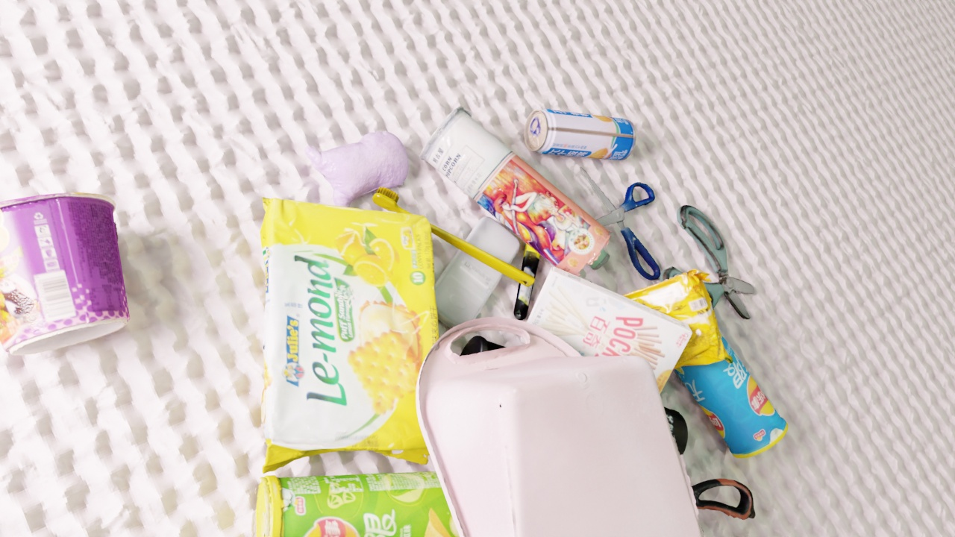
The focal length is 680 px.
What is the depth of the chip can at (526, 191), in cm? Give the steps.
Edge pixels: (438, 129), (596, 259)
Physical span parallel to the image plane: about 22.2 cm
Span in the image = sqrt((596 - 438)^2 + (259 - 129)^2) = 205 px
Depth = focal length * physical span / span in the image = 680 * 22.2 / 205 = 73.6 cm
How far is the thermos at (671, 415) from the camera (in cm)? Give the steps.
Edge pixels: (470, 337), (688, 436)
Physical span parallel to the image plane: about 24.2 cm
Span in the image = sqrt((688 - 470)^2 + (436 - 337)^2) = 239 px
Depth = focal length * physical span / span in the image = 680 * 24.2 / 239 = 68.9 cm
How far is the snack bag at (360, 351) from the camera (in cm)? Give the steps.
Edge pixels: (273, 198), (275, 469)
Physical span parallel to the image plane: about 24.6 cm
Span in the image = sqrt((275 - 273)^2 + (469 - 198)^2) = 271 px
Depth = focal length * physical span / span in the image = 680 * 24.6 / 271 = 61.7 cm
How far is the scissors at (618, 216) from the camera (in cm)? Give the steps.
Edge pixels: (582, 169), (657, 279)
Physical span parallel to the image plane: about 16.2 cm
Span in the image = sqrt((657 - 582)^2 + (279 - 169)^2) = 133 px
Depth = focal length * physical span / span in the image = 680 * 16.2 / 133 = 82.8 cm
